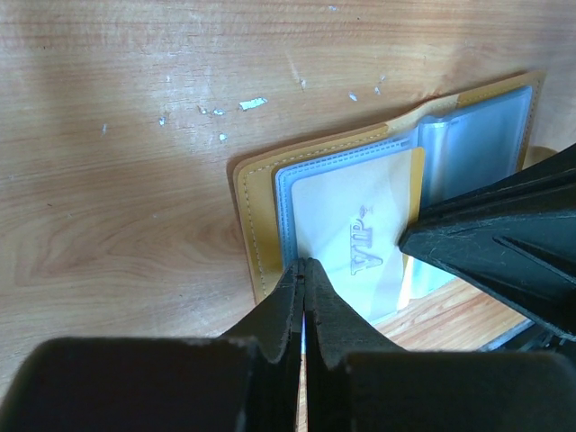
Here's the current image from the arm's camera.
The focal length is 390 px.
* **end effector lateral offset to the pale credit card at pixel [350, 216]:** Right: 2 cm
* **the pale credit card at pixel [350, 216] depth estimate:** 15 cm
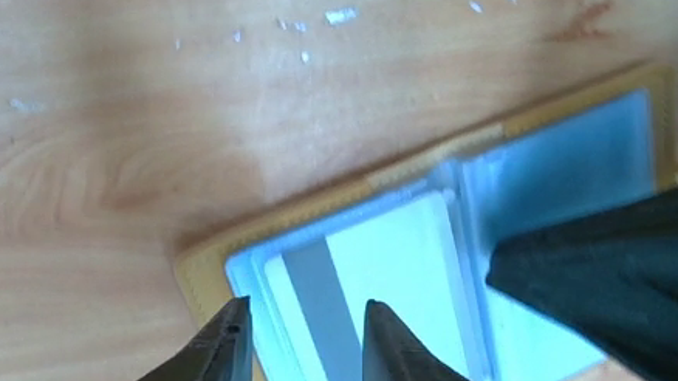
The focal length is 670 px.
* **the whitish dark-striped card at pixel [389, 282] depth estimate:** 20 cm
